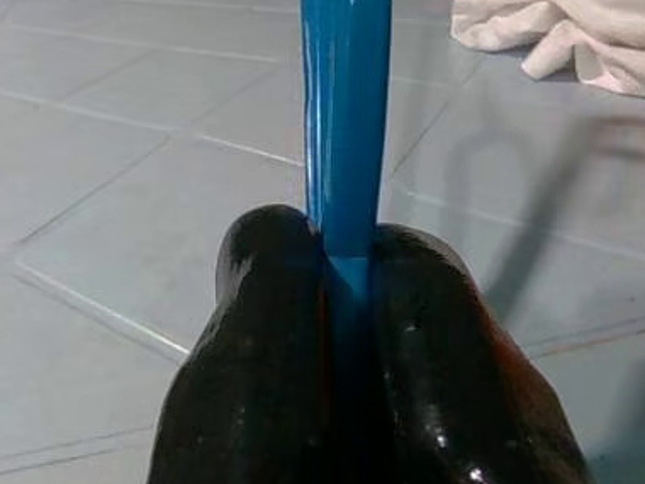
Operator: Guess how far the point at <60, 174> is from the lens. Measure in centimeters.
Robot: around 27.9 centimeters
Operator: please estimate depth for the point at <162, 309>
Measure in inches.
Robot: around 7.7 inches
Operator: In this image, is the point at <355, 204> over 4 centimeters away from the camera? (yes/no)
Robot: yes
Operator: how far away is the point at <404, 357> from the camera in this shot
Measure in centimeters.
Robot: around 6.7 centimeters
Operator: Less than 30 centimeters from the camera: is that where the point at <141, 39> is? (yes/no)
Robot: no
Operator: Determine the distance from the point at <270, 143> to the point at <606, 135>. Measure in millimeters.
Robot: around 133 millimeters
